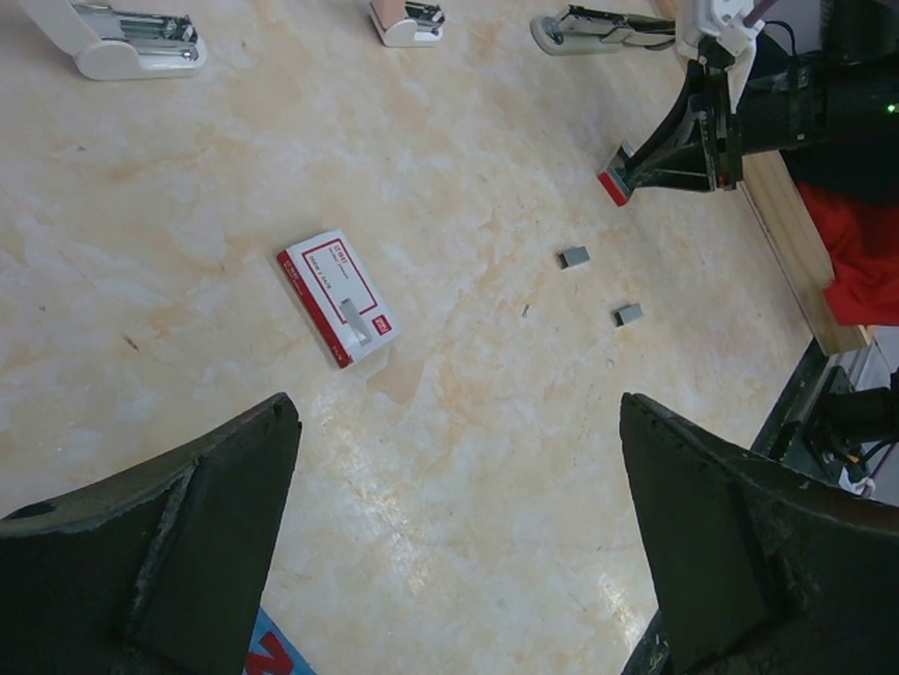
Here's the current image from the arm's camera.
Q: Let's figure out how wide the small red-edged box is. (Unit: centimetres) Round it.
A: 4 centimetres
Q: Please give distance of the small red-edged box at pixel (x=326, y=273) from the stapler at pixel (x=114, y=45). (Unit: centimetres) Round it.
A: 14 centimetres
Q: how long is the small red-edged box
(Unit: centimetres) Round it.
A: 7 centimetres
